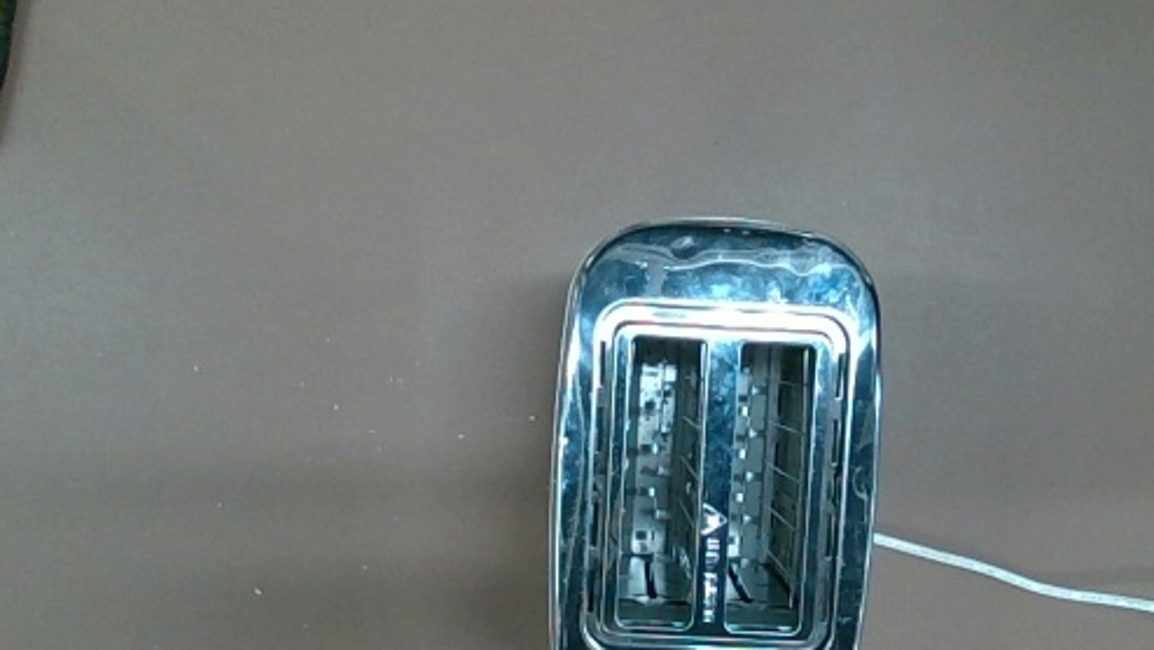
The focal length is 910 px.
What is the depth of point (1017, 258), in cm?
60.6
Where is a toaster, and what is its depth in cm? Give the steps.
Position in the image: (718, 482)
Edge pixels: (553, 469), (875, 487)
Size in pixels = sqrt((875 - 553)**2 + (487 - 469)**2) = 323 px
Real size ~ 15.4 cm
Distance from the camera = focal length * real size / size in pixels = 910 * 15.4 / 323 = 43.4 cm
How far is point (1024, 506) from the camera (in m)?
0.615
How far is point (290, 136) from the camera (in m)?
0.593
